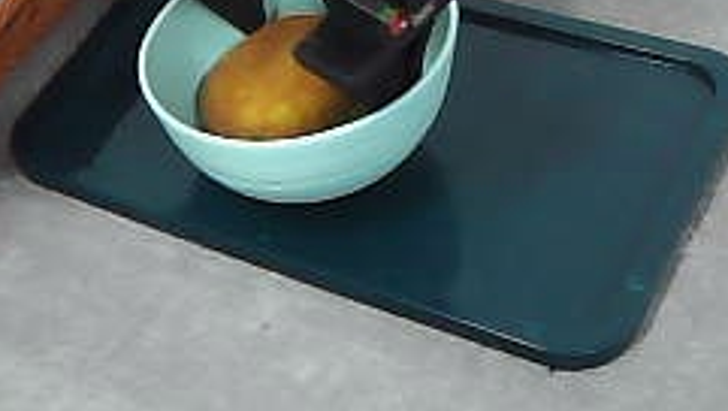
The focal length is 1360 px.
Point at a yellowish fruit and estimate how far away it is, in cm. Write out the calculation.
Position in the image: (267, 83)
Edge pixels: (199, 114), (309, 70)
Apparent size = sqrt((309 - 199)^2 + (114 - 70)^2) = 118 px
Physical size ≈ 4.6 cm
Depth = focal length * physical size / apparent size = 1360 * 4.6 / 118 = 53.0 cm
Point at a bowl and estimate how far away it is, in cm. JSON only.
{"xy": [327, 161], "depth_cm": 48.3}
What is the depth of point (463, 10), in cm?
58.0
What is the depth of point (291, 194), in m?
0.504
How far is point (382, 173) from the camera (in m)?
0.501
